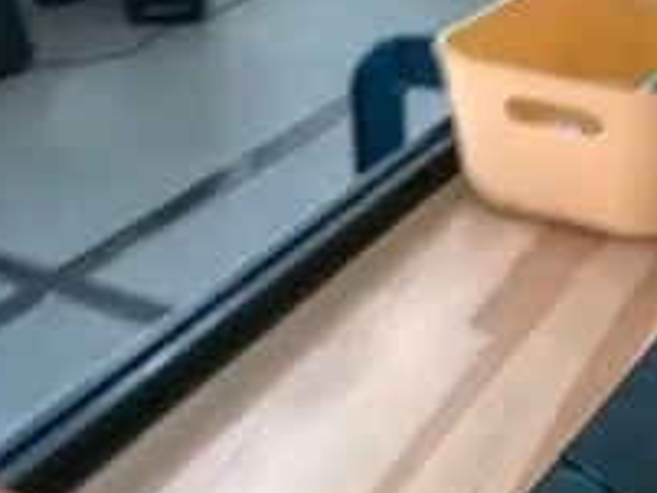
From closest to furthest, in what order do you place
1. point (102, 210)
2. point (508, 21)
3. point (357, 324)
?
point (357, 324)
point (508, 21)
point (102, 210)

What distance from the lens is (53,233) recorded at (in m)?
2.39

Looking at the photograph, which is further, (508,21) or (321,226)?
(508,21)

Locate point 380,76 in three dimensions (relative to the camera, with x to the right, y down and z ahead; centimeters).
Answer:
(3.1, -9.7, 61.2)

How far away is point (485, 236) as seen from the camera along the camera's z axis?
494 mm

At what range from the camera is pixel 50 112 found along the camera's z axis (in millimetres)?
2971

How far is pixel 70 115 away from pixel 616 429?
295.7 centimetres

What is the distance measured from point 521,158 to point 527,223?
0.05 m

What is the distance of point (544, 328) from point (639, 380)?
0.34 meters

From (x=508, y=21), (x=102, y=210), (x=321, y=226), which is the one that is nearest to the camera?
(x=321, y=226)

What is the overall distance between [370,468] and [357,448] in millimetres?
13

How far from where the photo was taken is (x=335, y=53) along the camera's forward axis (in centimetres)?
324.3

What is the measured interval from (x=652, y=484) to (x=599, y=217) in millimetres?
404

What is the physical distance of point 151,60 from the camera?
3.28 metres

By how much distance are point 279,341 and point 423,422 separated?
0.08 metres

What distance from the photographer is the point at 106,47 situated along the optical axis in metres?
3.41

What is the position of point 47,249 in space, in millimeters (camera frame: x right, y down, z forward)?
(-536, 3, 2333)

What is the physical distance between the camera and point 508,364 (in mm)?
407

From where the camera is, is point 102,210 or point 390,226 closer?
point 390,226

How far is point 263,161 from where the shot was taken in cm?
261.3

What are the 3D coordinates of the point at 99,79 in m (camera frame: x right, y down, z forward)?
(-0.603, -0.464, 3.167)

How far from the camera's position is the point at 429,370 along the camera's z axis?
1.342 ft
